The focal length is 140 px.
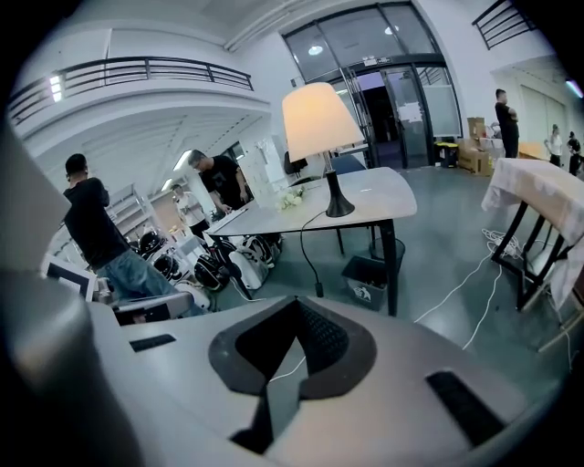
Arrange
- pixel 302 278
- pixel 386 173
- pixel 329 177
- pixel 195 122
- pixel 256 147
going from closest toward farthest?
pixel 329 177
pixel 386 173
pixel 302 278
pixel 195 122
pixel 256 147

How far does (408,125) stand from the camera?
210.9 centimetres

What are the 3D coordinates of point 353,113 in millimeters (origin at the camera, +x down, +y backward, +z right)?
(-2639, -2412, 1281)

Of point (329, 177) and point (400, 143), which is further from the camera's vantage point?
point (400, 143)

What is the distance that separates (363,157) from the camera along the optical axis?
2452 millimetres

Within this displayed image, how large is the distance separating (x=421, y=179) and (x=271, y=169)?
10.983 feet

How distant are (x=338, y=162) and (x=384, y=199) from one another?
1.024 metres

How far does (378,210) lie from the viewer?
0.366m

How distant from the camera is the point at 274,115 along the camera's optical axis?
9.445ft

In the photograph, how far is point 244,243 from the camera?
1.331 metres

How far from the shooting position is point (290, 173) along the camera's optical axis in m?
3.244

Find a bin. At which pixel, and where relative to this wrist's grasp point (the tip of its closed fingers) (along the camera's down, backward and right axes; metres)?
(370, 274), offset (0.220, -0.688, 0.479)

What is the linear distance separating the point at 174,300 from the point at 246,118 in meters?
4.536

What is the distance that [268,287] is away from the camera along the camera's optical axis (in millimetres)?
1250

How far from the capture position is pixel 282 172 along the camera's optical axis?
10.807 ft

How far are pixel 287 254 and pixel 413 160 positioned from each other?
11.791 feet

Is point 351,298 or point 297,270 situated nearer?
point 351,298

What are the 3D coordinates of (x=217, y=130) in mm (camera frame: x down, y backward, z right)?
(-2815, -3066, -2207)
